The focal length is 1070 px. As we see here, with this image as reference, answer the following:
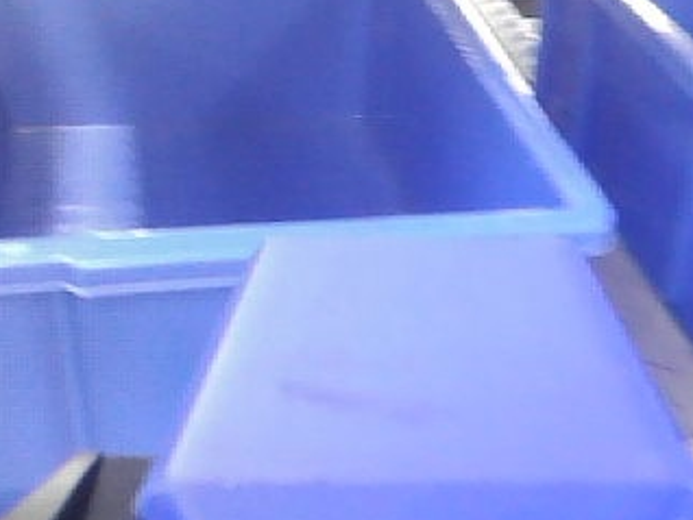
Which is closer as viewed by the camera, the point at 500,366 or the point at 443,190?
the point at 500,366

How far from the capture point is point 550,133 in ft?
1.817

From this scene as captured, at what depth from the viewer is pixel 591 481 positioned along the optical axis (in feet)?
0.269

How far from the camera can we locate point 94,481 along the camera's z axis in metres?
0.111

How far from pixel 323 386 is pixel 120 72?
32.01 inches

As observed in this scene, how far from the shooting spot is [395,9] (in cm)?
76.5

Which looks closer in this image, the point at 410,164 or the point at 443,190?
the point at 443,190

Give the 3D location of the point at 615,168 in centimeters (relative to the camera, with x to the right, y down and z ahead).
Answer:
(18.7, -6.3, 74.1)

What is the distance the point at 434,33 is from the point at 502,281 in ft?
1.925

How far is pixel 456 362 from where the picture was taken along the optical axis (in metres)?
0.102

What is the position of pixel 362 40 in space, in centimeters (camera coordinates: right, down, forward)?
(1.3, -17.5, 86.4)

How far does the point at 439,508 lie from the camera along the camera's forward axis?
0.264ft

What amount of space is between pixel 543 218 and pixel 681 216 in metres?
0.194

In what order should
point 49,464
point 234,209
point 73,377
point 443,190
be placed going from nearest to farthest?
point 73,377, point 49,464, point 443,190, point 234,209

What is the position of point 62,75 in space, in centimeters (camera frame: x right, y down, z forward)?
(-22.4, -14.6, 86.7)

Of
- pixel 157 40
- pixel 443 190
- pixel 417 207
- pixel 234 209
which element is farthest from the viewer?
pixel 157 40

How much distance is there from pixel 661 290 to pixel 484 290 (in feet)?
1.996

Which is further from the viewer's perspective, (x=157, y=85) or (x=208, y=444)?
(x=157, y=85)

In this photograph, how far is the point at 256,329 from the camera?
10.9 cm

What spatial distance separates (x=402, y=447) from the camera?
87 mm

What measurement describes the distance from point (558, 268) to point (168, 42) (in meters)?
0.784

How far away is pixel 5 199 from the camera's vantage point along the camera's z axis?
30.70 inches

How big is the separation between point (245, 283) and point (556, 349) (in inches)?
1.42
